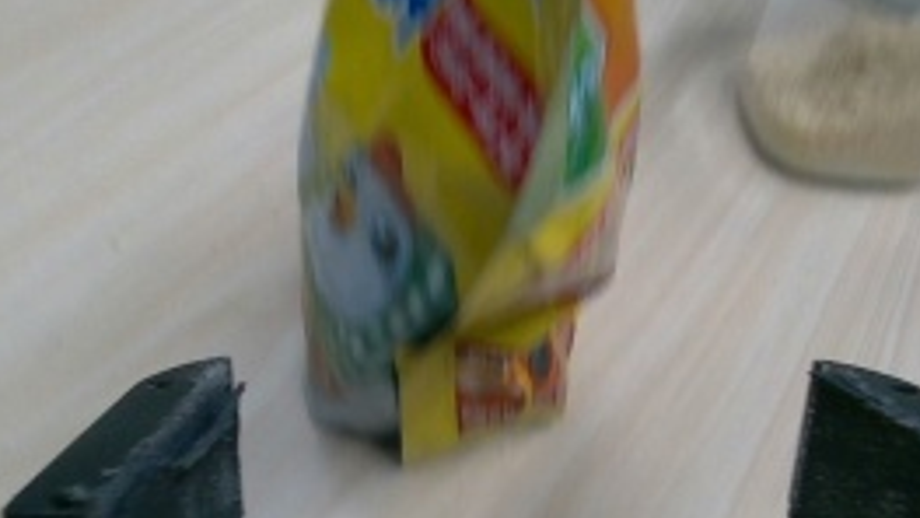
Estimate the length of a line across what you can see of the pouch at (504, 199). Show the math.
Real size ≈ 6.2 cm
Edges: (299, 199), (624, 199)
Apparent size = 624 - 299 = 325 px
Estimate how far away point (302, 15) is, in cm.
31.8
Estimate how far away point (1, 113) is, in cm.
27.1
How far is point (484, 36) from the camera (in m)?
0.110
